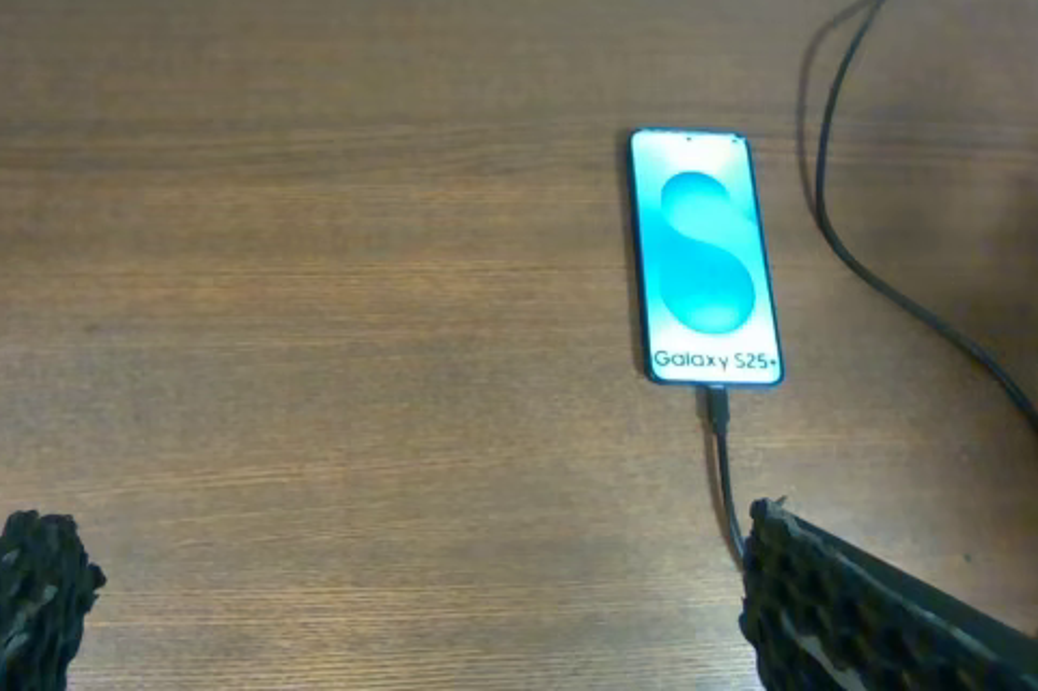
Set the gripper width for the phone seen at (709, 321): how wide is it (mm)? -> 75 mm
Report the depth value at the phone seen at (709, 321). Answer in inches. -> 15.1 in
